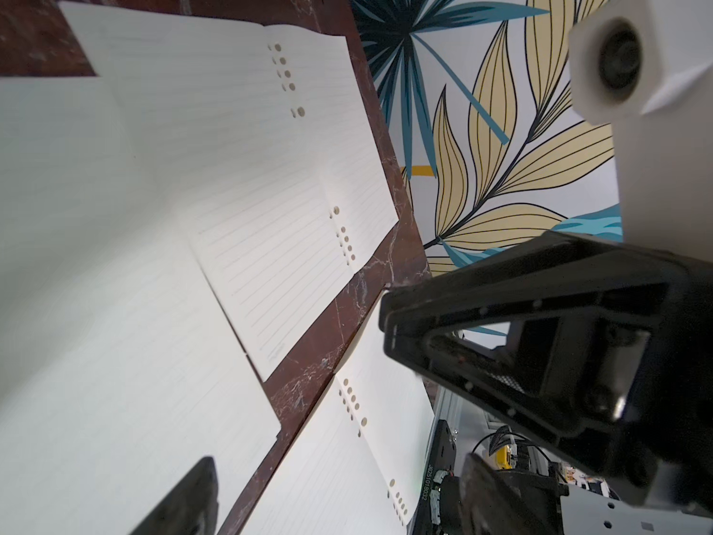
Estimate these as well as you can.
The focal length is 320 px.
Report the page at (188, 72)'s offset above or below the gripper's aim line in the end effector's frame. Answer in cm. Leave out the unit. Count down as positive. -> -10.8
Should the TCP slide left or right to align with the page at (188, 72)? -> left
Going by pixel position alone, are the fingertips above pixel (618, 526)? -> Yes.
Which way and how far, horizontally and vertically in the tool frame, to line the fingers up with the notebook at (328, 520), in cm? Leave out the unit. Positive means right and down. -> (-0.8, 18.6)
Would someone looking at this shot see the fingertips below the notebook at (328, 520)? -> No.
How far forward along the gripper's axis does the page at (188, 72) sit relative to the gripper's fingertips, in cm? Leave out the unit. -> 16.8
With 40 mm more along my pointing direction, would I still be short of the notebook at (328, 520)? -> Yes.
